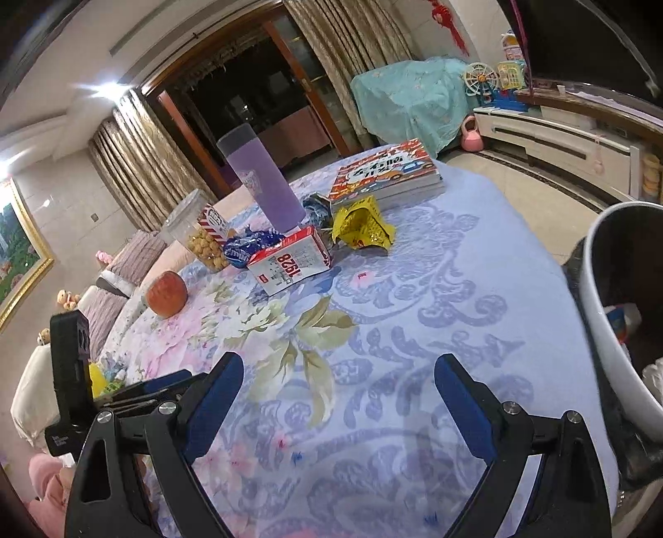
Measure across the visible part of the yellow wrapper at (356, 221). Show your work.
True size ~ 5.5 cm
Edge pixels: (333, 221), (386, 223)
Size in pixels = sqrt((386 - 333)**2 + (223 - 221)**2) = 53 px
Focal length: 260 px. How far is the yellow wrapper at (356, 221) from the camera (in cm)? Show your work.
Distance = focal length * true size / size in pixels = 260 * 5.5 / 53 = 27.0 cm
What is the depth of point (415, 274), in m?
0.203
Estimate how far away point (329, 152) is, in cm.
309.0
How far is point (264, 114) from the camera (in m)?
2.720
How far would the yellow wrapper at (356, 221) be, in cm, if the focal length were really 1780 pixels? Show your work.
Distance = focal length * true size / size in pixels = 1780 * 5.5 / 53 = 184.7 cm
